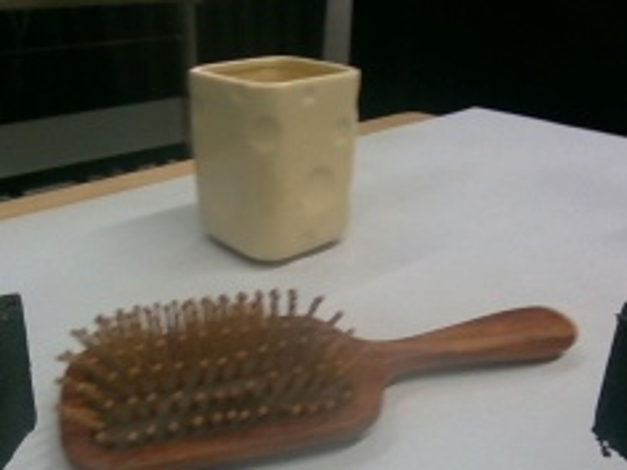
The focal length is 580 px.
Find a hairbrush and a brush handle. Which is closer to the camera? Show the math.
Hairbrush: at (211, 383), depth ≈ 22.7 cm
Brush handle: at (527, 333), depth ≈ 27.0 cm
Comparison: 22.7 < 27.0
Closer: hairbrush
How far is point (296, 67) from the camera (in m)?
0.384
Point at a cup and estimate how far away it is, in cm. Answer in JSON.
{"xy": [274, 104], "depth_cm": 31.4}
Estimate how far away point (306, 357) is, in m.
0.242
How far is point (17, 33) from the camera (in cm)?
153.9
